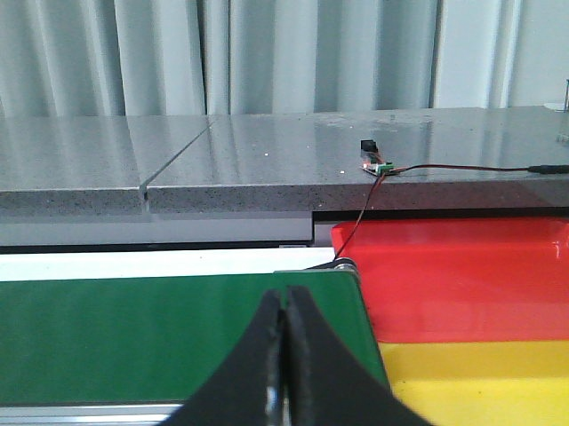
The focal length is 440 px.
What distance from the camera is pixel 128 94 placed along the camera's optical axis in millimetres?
1192

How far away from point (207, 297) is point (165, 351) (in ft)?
0.22

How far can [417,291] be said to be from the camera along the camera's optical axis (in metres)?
0.49

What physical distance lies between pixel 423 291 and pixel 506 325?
8.8 cm

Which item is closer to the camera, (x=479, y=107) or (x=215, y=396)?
(x=215, y=396)

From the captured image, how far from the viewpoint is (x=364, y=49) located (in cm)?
116.0

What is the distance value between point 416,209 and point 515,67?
31.56 inches

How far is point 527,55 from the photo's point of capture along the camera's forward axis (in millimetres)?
1133

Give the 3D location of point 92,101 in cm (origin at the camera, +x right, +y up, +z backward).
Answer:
(-53.4, 28.6, -124.3)

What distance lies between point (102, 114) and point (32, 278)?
0.78 meters

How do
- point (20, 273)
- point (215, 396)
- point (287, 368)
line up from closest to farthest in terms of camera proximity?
1. point (215, 396)
2. point (287, 368)
3. point (20, 273)

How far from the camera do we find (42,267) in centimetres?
57.9

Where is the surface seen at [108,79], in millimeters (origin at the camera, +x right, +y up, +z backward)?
(-465, 334, -1189)

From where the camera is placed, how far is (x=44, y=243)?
0.62 m

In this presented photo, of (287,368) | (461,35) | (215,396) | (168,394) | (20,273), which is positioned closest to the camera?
(215,396)

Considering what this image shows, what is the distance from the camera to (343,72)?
3.918 feet

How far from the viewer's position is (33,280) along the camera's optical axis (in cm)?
40.1

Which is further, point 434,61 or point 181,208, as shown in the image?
point 434,61

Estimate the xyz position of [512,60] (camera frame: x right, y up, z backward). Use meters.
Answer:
(0.591, 0.364, -1.131)

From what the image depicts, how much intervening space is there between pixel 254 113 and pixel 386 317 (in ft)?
2.89

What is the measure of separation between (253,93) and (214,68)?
12.5 centimetres

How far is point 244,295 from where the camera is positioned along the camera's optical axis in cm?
36.8
